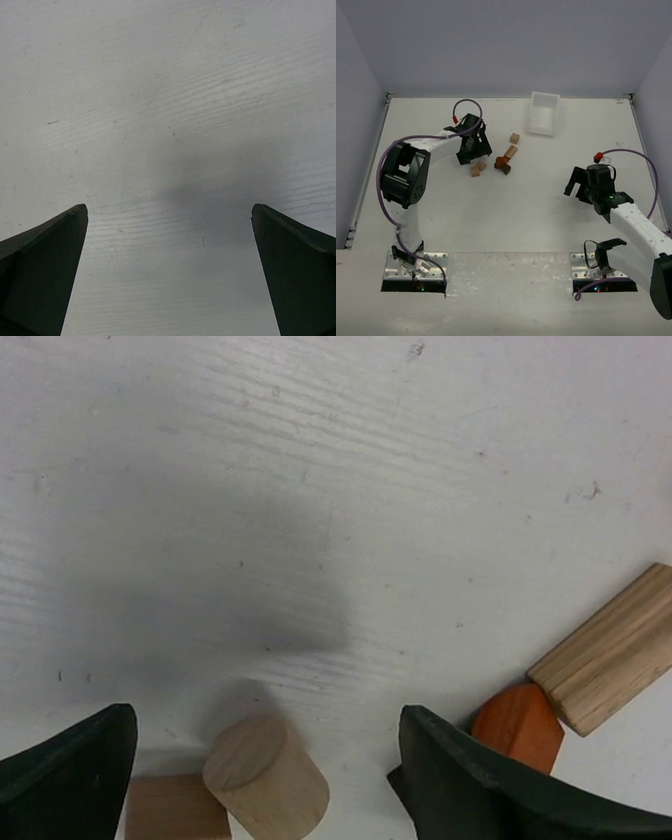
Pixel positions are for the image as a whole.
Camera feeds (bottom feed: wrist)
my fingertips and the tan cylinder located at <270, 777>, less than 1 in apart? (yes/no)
yes
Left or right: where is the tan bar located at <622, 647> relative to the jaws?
right
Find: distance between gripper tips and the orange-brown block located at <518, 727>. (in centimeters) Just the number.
9.0
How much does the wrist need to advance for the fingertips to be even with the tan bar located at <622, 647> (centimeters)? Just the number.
3.9
